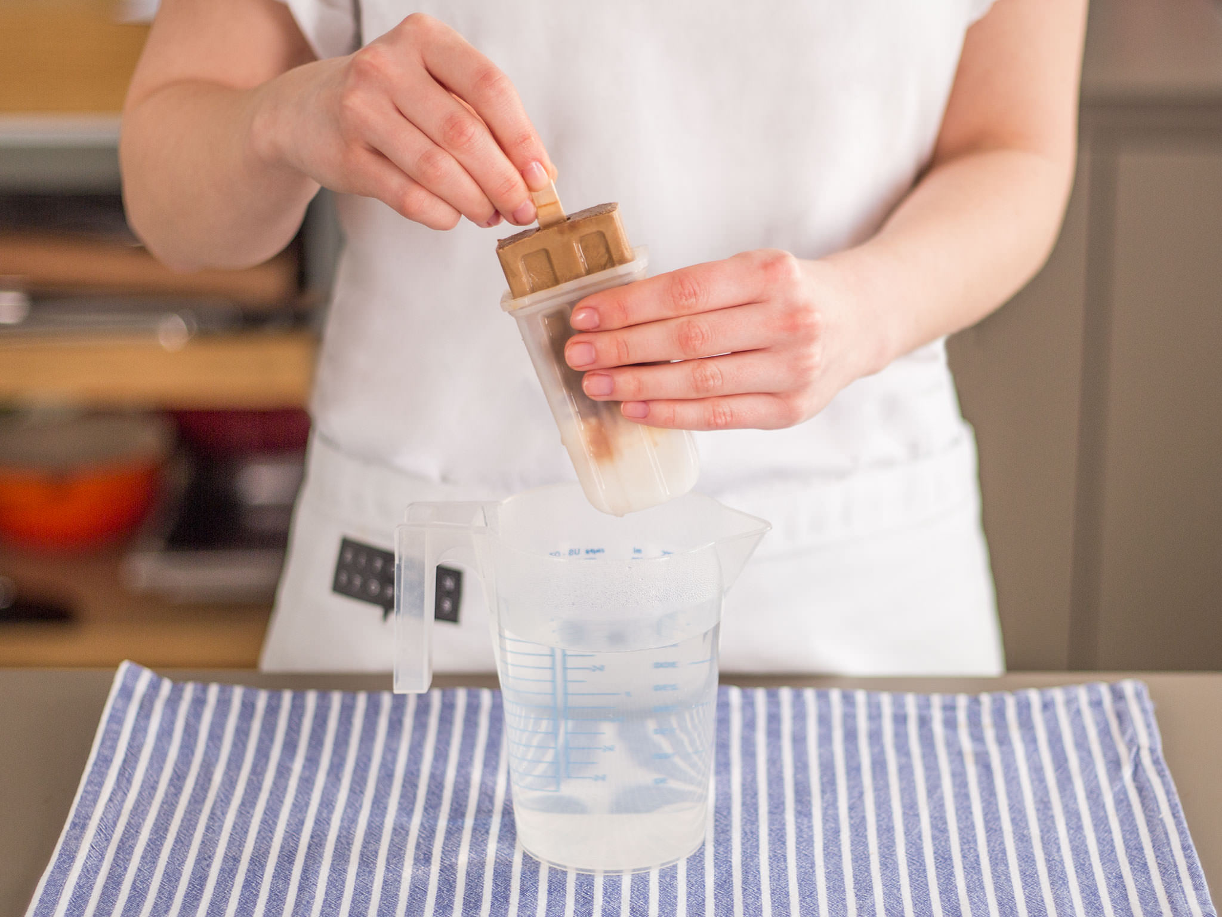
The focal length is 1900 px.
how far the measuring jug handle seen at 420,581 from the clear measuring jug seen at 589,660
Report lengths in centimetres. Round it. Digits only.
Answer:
9
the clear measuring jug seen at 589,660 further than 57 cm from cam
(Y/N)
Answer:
Y
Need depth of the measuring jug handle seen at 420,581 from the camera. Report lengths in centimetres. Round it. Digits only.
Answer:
88
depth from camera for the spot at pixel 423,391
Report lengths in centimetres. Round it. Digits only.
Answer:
114
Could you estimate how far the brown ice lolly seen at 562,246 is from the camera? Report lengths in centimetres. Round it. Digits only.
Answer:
83
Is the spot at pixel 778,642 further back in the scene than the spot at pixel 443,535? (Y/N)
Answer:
Y
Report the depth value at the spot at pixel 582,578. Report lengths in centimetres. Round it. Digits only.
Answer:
85
